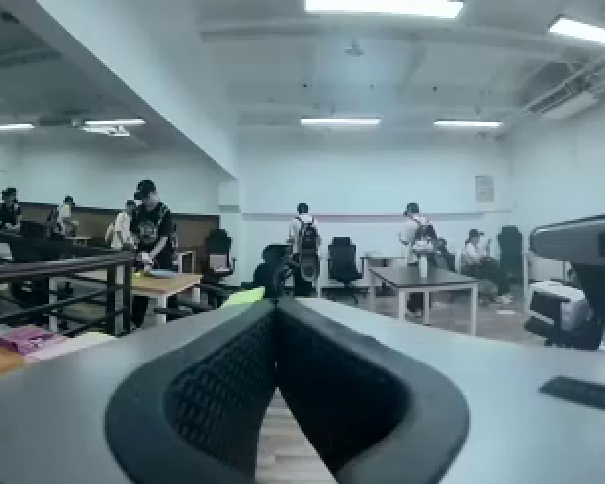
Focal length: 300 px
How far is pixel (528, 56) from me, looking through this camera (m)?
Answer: Depth: 2.944m.
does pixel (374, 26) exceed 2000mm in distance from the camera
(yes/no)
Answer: Yes
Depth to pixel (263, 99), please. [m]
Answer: I'd estimate 4.413m.
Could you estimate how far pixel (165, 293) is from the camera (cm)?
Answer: Depth: 211.7cm.
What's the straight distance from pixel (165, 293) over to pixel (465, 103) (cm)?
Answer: The distance is about 551.3cm.
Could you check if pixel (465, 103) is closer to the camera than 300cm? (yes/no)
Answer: No
